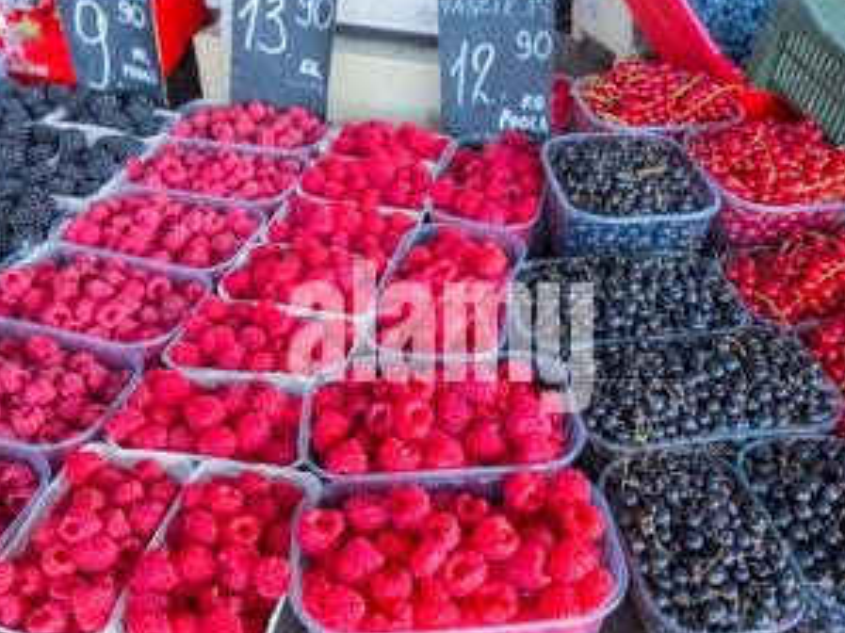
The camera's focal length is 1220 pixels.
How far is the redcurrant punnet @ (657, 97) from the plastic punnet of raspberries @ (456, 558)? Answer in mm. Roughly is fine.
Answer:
528
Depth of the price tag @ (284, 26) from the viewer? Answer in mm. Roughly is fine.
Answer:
1074
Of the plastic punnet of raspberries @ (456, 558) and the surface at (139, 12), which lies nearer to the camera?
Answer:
plastic punnet of raspberries @ (456, 558)
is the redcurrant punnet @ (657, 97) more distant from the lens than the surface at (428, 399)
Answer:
yep
